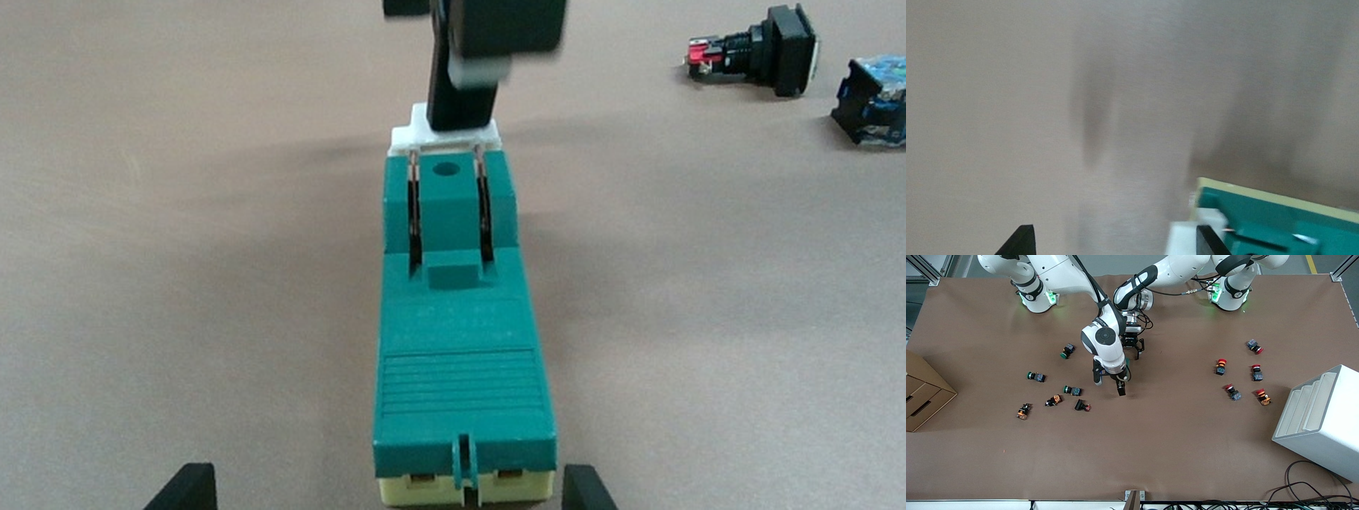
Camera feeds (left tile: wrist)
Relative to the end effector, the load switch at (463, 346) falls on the right.
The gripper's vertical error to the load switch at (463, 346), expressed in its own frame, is 2 inches up.
